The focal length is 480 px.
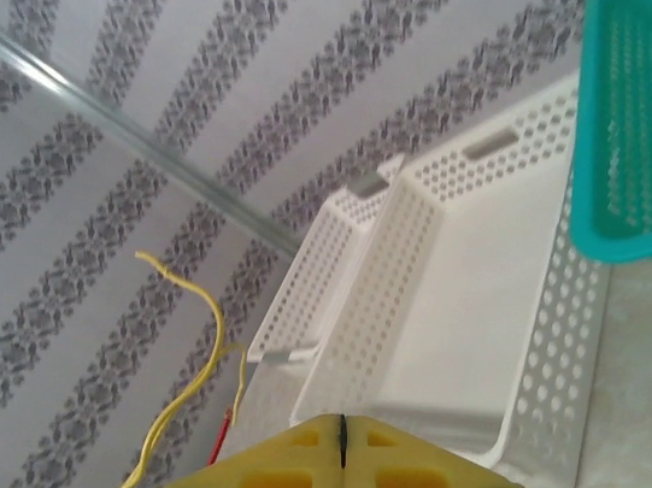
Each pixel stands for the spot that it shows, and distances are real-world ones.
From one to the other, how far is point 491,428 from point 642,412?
0.112 m

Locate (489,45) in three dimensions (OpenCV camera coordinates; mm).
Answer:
(194, -235, 560)

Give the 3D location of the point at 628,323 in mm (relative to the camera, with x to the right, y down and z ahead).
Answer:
(209, 55, 315)

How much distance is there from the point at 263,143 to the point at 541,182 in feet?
1.622

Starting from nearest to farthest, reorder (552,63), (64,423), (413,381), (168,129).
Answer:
1. (413,381)
2. (552,63)
3. (64,423)
4. (168,129)

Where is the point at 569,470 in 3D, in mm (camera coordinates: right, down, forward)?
(148, 138, 276)

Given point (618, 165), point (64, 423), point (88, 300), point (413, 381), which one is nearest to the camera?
point (618, 165)

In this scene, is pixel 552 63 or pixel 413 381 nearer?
pixel 413 381

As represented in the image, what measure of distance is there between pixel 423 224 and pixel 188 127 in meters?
0.493

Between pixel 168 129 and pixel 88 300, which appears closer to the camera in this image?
pixel 88 300

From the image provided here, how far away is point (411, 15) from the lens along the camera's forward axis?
56.7 cm

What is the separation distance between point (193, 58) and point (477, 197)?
0.478m

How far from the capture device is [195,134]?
873 millimetres

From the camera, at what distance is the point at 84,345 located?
2.506 feet

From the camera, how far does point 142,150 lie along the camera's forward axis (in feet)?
2.988

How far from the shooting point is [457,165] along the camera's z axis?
540mm

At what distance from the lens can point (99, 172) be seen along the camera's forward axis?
865 millimetres

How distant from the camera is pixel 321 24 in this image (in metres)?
0.619

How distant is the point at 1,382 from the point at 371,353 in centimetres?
55.8

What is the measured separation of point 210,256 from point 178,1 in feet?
1.462

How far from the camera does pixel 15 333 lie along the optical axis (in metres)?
0.719

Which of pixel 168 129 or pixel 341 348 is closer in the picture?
pixel 341 348

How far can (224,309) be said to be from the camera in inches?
36.03
